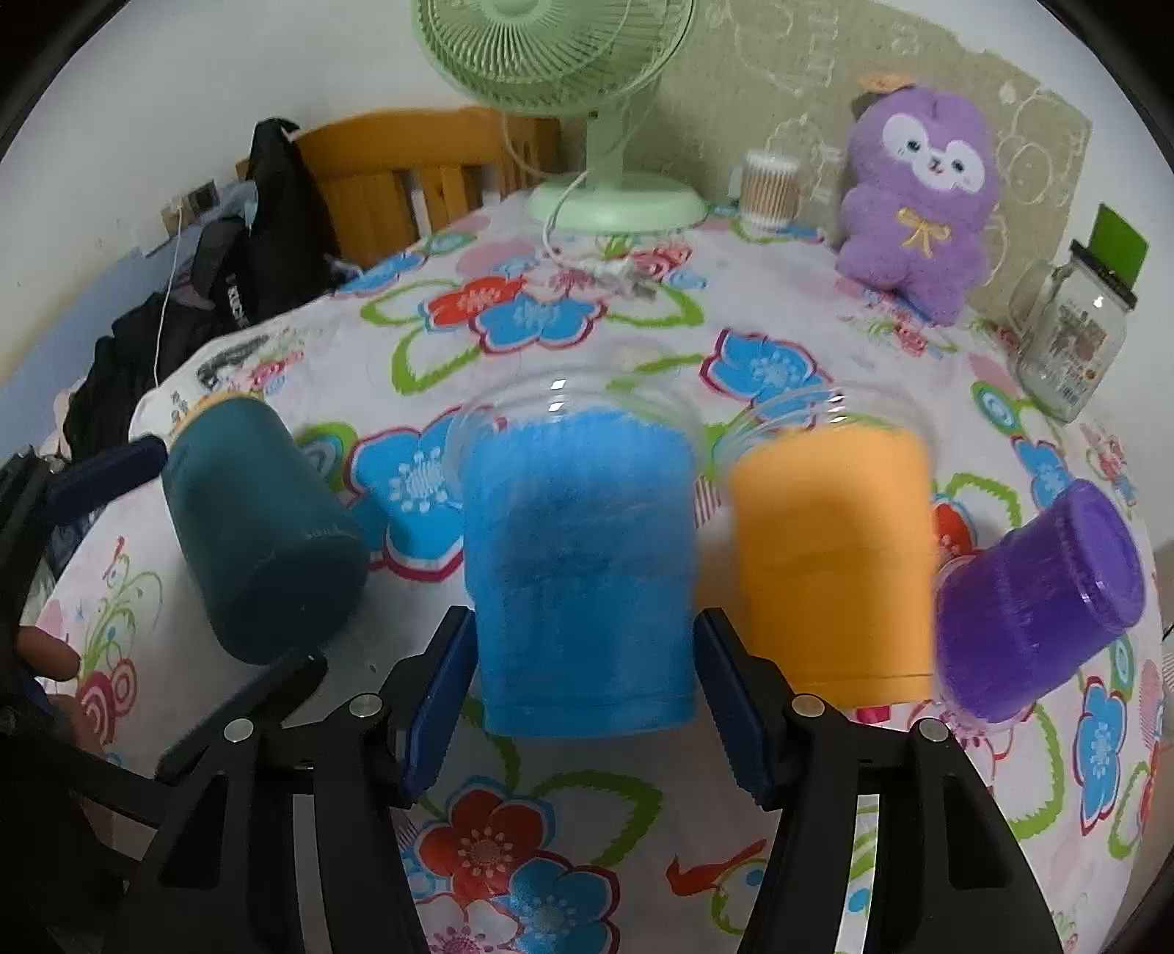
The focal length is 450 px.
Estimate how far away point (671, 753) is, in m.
0.12
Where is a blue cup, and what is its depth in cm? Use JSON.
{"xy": [580, 573], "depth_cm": 9.1}
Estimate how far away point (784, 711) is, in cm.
7.2
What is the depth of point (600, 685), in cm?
8.6
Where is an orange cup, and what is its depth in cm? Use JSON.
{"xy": [833, 558], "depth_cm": 9.7}
